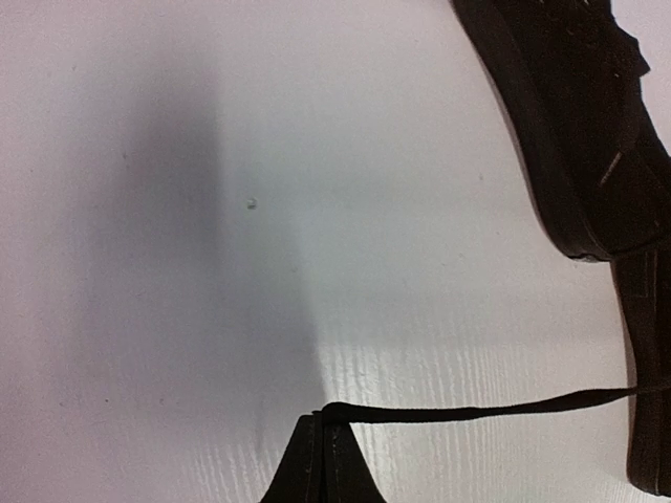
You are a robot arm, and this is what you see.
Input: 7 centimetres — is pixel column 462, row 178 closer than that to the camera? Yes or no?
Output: No.
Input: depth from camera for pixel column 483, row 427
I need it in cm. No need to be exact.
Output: Depth: 15 centimetres.
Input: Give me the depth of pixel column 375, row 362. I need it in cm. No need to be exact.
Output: Its depth is about 14 centimetres.
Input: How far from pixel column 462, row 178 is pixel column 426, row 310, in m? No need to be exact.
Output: 0.06 metres
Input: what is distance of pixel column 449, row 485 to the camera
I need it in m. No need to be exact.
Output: Pixel column 449, row 485 sits about 0.14 metres away.
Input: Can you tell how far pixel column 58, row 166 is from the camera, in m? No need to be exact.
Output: Close to 0.13 metres.
